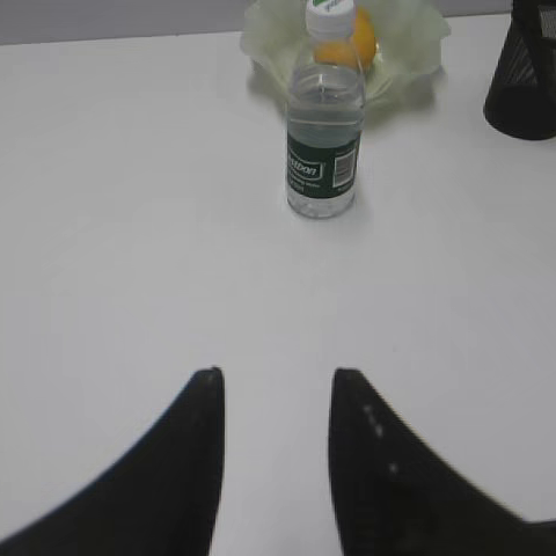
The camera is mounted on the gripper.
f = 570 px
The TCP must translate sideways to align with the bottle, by 3.9 cm right.
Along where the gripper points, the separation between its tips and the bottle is 31.3 cm.
